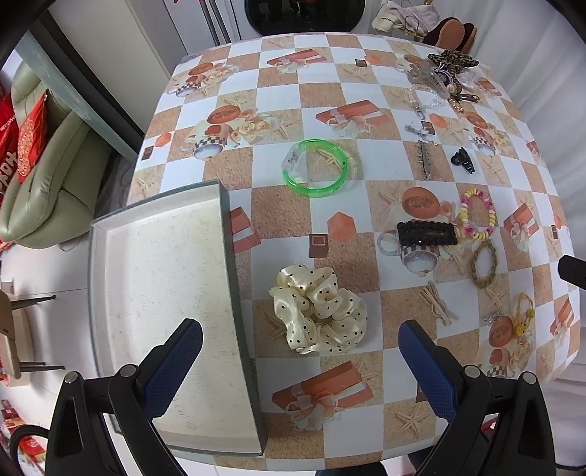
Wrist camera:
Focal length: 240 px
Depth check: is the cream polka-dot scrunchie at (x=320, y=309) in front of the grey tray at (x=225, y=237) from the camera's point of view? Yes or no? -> yes
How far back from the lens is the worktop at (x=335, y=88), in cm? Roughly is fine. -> approx. 31 cm
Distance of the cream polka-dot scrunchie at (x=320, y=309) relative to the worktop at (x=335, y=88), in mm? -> approx. 323 mm
